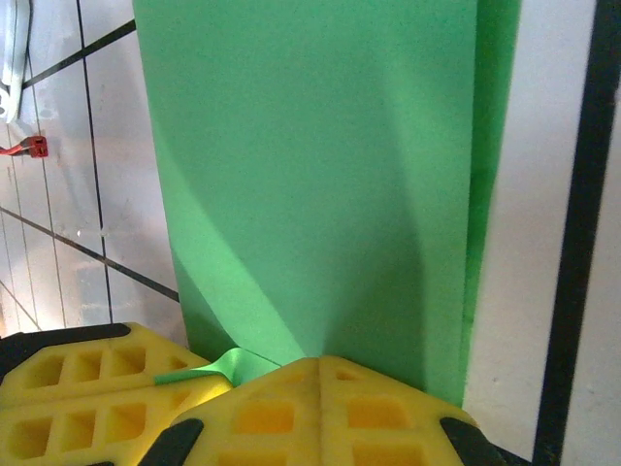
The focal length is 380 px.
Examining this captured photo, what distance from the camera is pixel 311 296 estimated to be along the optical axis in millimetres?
94

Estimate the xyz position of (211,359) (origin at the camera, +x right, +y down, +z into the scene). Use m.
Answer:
(-0.035, 0.043, 0.134)

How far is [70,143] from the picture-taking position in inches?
8.29

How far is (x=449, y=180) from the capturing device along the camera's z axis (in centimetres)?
6.6

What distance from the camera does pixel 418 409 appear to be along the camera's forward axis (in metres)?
0.066

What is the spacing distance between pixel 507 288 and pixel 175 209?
10.8cm

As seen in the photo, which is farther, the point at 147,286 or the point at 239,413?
the point at 147,286

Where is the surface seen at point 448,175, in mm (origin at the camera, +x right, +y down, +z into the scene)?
(24, -11, 66)

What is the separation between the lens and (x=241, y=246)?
4.34 inches

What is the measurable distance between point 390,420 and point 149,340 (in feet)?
0.288

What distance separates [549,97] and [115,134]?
0.537ft

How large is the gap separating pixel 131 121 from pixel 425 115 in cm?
12.8

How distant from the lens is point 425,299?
0.239 feet

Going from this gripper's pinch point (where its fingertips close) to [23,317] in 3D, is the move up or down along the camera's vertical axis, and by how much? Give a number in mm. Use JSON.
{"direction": "down", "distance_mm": 51}

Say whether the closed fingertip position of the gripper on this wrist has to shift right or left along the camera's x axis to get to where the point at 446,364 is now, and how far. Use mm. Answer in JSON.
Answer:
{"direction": "right", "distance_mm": 24}

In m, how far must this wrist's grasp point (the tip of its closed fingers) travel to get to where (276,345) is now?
0.019

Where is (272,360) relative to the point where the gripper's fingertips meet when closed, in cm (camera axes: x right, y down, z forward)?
(-1.3, 0.1, 1.7)

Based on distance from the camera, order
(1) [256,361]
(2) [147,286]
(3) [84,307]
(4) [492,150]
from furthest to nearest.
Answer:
(3) [84,307], (2) [147,286], (1) [256,361], (4) [492,150]

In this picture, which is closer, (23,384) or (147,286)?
(23,384)

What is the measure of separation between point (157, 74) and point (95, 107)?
7.2 centimetres

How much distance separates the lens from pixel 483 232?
64 millimetres

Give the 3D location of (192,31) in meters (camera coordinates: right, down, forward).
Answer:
(-0.034, -0.059, 0.108)

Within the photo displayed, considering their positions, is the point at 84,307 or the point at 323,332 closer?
the point at 323,332

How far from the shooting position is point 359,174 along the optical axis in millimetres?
78

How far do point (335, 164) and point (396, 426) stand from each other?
53mm

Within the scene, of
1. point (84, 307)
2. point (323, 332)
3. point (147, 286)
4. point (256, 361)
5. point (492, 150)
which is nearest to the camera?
point (492, 150)

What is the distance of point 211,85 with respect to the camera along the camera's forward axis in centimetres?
10.8
